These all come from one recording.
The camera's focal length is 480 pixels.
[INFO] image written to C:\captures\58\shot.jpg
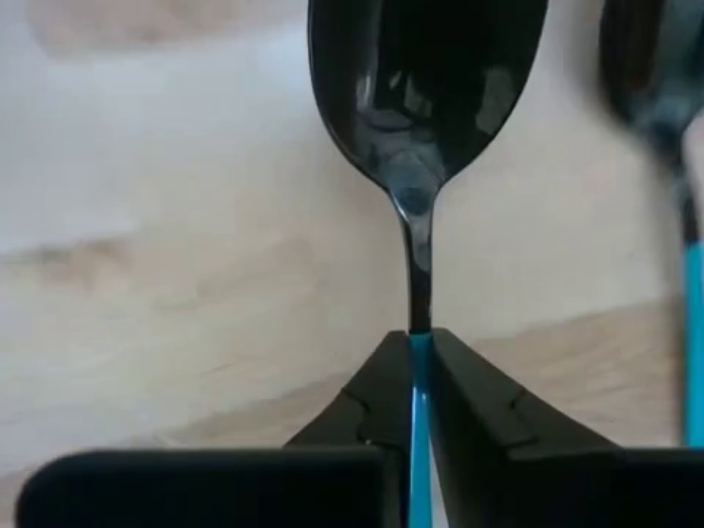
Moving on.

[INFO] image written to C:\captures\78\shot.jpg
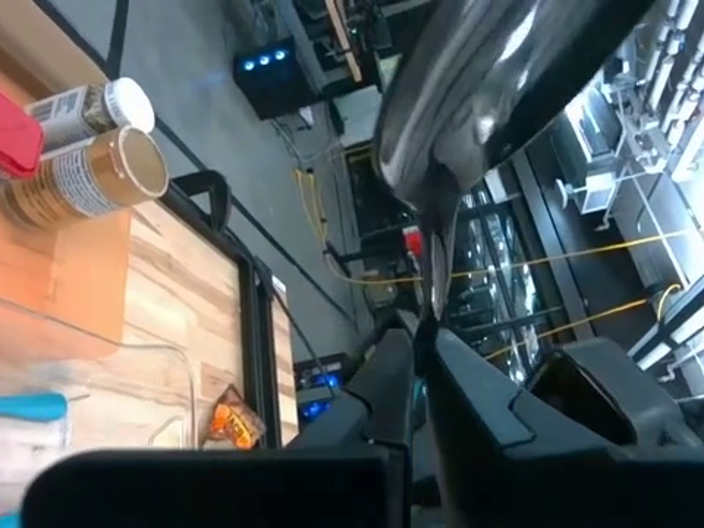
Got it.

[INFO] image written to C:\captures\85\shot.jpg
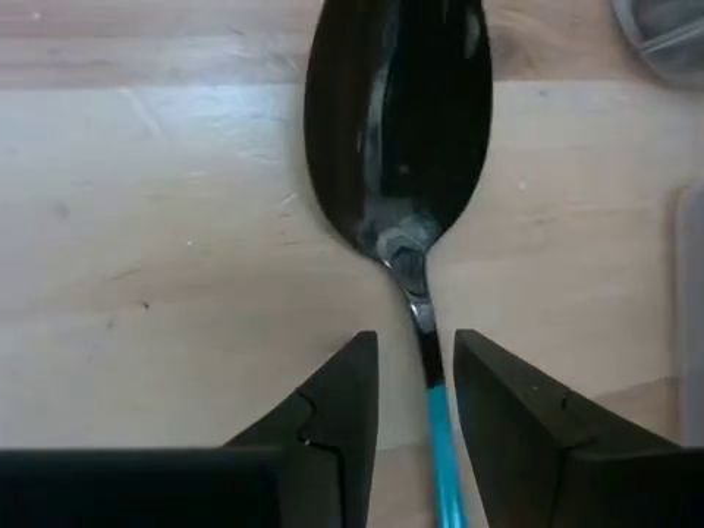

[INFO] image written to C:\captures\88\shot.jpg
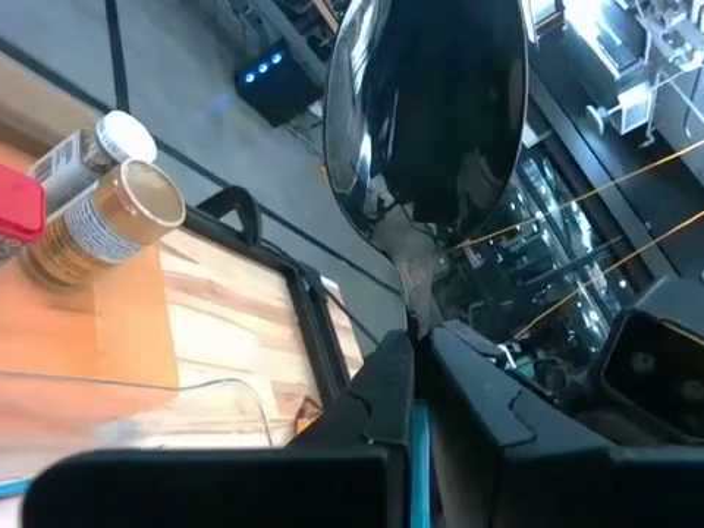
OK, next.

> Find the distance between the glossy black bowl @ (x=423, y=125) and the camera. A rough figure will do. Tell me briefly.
It's about 10 cm away.
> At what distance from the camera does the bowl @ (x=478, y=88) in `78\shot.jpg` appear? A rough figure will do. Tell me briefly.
Maybe 10 cm.
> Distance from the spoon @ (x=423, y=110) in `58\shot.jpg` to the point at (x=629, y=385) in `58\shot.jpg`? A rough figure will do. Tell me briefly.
About 11 cm.
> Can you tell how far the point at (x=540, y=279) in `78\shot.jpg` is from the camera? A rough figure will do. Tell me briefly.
About 449 cm from the camera.
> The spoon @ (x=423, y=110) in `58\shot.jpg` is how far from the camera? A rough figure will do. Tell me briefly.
Roughly 9 cm.
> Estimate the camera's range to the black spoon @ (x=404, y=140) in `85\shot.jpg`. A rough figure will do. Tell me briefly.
I'd estimate 10 cm.
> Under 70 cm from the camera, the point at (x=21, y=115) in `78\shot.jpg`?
yes
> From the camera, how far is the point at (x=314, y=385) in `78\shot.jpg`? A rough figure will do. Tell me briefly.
Roughly 259 cm.
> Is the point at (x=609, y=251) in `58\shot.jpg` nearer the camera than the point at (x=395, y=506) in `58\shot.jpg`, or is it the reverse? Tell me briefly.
Looks like the point at (x=395, y=506) in `58\shot.jpg`.
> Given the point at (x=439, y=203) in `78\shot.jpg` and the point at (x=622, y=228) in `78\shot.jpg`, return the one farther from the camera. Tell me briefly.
It would be the point at (x=622, y=228) in `78\shot.jpg`.
